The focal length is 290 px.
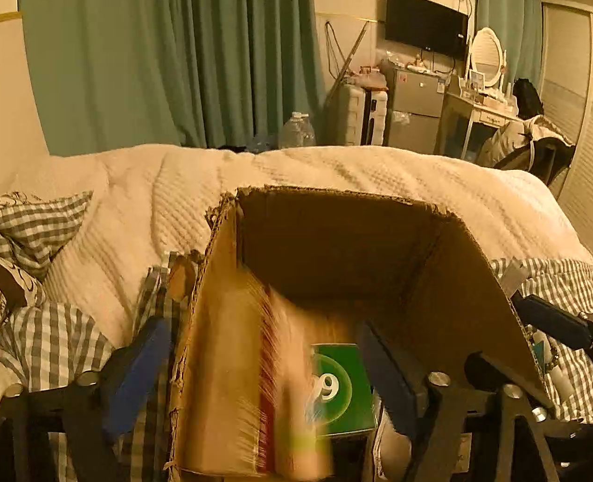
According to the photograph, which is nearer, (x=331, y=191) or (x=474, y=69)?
(x=331, y=191)

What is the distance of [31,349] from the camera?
0.504ft

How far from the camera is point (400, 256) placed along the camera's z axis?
29.3 centimetres

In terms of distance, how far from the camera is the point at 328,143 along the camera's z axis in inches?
85.06

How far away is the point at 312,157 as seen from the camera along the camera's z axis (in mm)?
539

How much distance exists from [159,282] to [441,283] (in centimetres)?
30.1

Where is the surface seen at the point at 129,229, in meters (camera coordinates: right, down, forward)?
(-0.244, -0.018, 0.370)

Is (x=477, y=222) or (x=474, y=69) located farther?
(x=474, y=69)

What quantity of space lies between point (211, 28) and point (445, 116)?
194.4 centimetres

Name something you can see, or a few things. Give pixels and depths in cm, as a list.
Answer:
- green box [344, 387]: 18.8 cm

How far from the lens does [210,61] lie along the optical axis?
180.3cm

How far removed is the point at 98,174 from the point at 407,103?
1850mm

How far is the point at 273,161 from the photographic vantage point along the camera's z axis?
0.528 m

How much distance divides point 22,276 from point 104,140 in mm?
920

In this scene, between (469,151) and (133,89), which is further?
(469,151)

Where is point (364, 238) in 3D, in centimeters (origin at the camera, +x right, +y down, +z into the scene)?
(6.6, -0.2, 27.5)

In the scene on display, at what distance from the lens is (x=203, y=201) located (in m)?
0.411

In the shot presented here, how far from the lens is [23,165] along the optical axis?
450 mm
